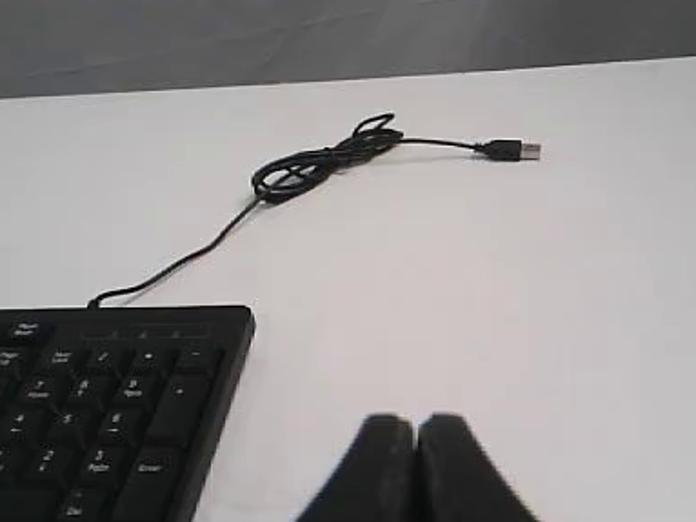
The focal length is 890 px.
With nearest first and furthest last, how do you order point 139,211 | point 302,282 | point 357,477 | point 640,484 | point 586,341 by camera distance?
1. point 357,477
2. point 640,484
3. point 586,341
4. point 302,282
5. point 139,211

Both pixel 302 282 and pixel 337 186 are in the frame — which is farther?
pixel 337 186

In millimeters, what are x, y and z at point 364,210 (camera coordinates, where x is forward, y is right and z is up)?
(507, 9, 29)

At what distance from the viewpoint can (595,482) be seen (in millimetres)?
321

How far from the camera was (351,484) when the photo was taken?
0.094 metres

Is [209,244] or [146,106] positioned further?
[146,106]

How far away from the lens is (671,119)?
56.7 centimetres

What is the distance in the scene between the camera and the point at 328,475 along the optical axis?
13.38 inches

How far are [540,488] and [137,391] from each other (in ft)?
0.526

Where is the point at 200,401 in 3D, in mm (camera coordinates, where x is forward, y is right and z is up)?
(352, -57, -55)

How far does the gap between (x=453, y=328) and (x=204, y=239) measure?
0.530ft

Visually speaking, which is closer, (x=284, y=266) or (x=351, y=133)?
(x=284, y=266)

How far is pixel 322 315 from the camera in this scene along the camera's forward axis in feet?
1.397

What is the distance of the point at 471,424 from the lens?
353 mm

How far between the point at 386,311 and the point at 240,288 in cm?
7.8

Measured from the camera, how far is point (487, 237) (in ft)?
1.540

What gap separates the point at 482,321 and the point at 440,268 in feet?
0.160

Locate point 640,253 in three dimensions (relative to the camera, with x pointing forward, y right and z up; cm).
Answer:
(44.2, 14.7, 0.4)

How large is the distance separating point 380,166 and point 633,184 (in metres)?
0.151

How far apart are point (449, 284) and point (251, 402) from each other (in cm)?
11.7

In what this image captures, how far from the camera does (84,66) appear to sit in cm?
111.6

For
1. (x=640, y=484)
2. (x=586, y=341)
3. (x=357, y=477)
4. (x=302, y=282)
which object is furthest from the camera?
(x=302, y=282)

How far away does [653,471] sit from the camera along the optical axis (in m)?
0.323
